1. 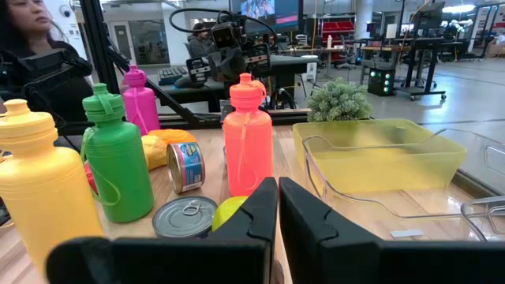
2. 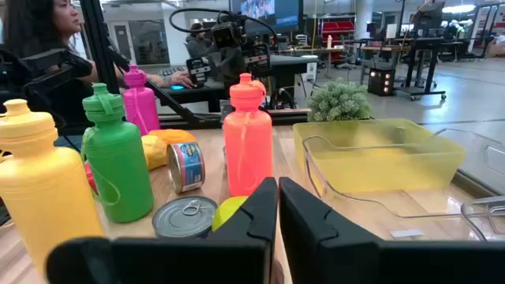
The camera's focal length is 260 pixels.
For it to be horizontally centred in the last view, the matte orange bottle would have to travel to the right.
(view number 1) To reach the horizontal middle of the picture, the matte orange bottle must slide right.
